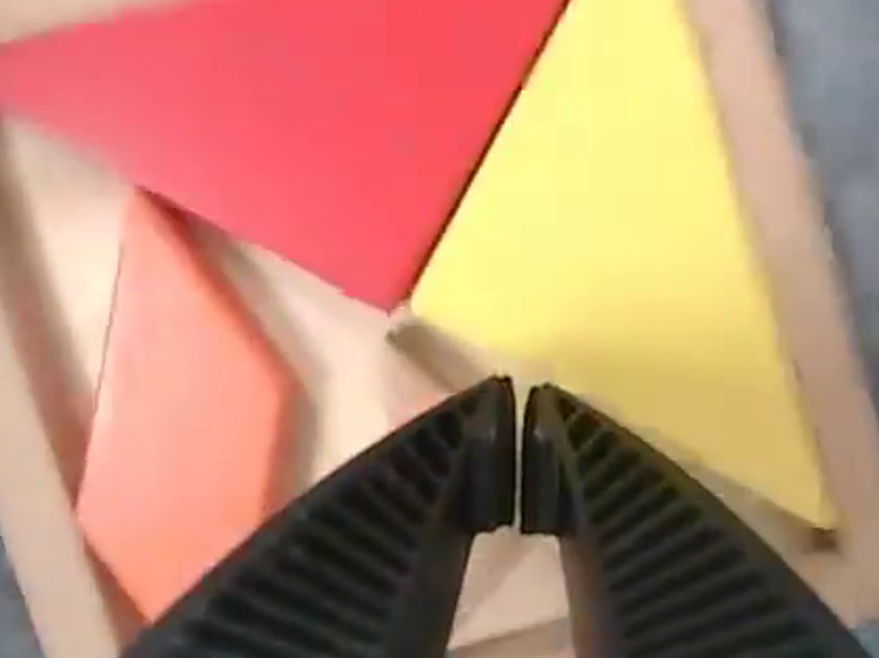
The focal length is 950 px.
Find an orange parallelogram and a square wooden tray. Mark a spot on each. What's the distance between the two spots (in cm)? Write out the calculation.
Orange parallelogram: pixel (188, 417), depth ≈ 13.2 cm
Square wooden tray: pixel (783, 175), depth ≈ 13.7 cm
Offset in the image plane ≈ 9.0 cm
Depth offset = 13.7 - 13.2 = 0.5 cm
Total distance = √(offset in the image plane² + depth offset²) = √(9.0² + 0.5²) = 9.0 cm
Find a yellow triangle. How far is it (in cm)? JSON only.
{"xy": [619, 261], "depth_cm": 13.5}
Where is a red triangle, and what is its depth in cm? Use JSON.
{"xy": [282, 99], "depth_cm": 12.9}
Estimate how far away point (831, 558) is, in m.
0.143
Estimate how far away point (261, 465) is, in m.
0.133
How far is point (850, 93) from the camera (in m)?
0.144
